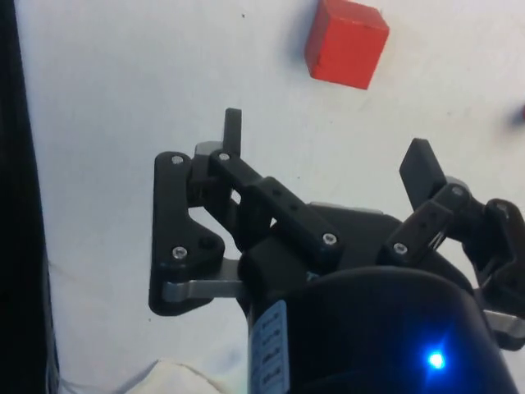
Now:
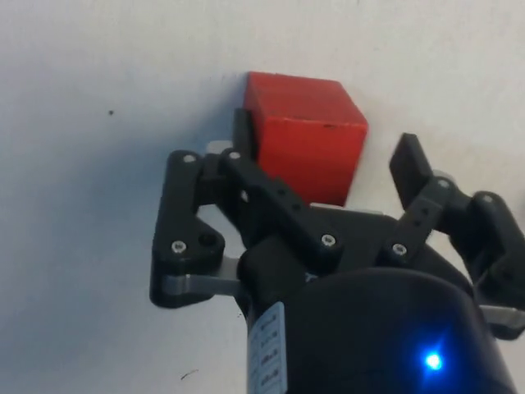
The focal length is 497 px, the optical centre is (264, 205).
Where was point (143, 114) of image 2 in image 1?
[263, 19]
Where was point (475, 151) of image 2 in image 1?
[472, 70]
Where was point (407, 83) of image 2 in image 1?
[430, 15]
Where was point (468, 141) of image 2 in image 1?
[468, 62]
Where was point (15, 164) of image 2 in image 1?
[181, 44]
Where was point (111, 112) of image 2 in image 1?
[244, 16]
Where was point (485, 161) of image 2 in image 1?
[479, 78]
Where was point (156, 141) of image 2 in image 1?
[267, 39]
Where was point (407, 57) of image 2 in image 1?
out of view
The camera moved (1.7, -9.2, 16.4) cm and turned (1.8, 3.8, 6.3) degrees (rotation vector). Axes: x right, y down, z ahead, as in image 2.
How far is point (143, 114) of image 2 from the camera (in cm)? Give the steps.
Same point in image 1: (263, 19)
Lens distortion: small
With the camera's turn undone = (263, 19) rotated by (-1.8, -3.8, -6.3) degrees = (211, 39)
Disparity in y = 39 - 114 = -75 px
Pixels from centre = 39 - 205 = -166 px
Depth = (focal length * move down - pixels from centre * move ahead) / disparity = (497 * (-9.2) - (-166) * 16.4) / (-75) = (-4572.4 - (-2722.4)) / (-75) = -1850 / (-75) = 24.7 cm
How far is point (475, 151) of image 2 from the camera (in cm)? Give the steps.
Same point in image 1: (472, 70)
Lens distortion: small
With the camera's turn undone = (472, 70) rotated by (-1.8, -3.8, -6.3) degrees = (418, 70)
Disparity in y = 70 - 151 = -81 px
Pixels from centre = 70 - 205 = -135 px
Depth = (focal length * move down - pixels from centre * move ahead) / disparity = (497 * (-9.2) - (-135) * 16.4) / (-81) = (-4572.4 - (-2214)) / (-81) = -2358.4 / (-81) = 29.1 cm
